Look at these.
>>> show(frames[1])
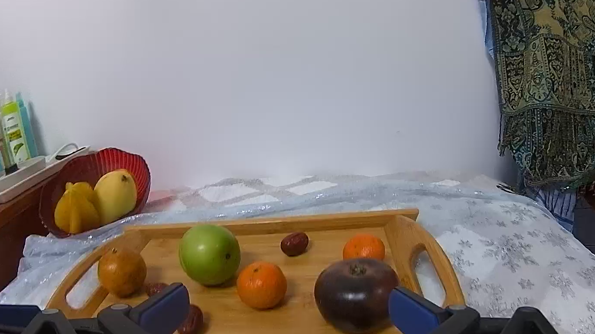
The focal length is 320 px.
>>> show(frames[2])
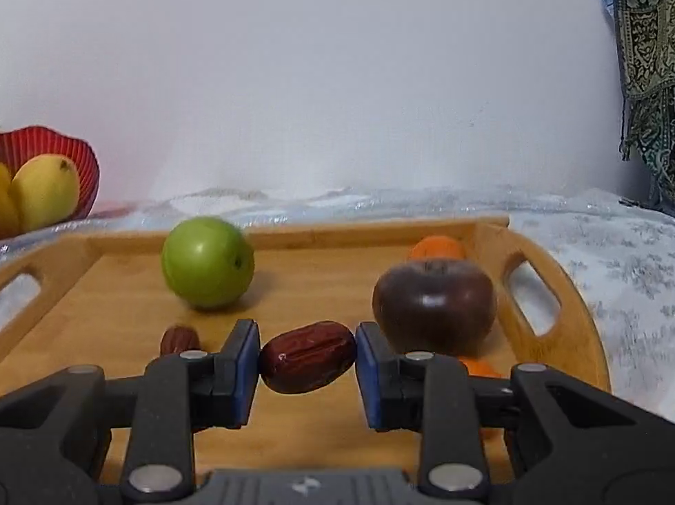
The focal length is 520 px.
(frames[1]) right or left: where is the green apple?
Left
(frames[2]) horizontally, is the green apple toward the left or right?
Left
